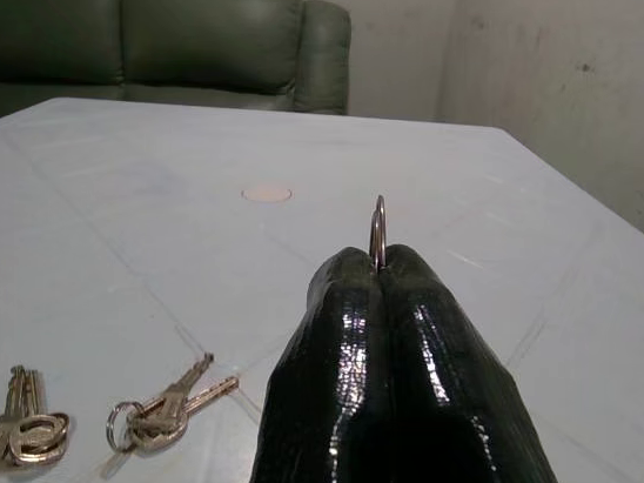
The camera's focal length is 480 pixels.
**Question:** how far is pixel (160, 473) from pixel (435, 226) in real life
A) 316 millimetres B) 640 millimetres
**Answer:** A

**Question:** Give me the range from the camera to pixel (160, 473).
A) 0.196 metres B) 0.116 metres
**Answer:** A

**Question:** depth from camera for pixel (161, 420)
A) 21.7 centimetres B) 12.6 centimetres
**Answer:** A

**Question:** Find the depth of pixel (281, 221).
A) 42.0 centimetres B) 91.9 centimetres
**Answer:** A

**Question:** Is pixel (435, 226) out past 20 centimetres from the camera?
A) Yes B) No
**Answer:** A

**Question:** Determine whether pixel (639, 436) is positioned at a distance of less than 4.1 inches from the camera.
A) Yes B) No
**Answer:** B

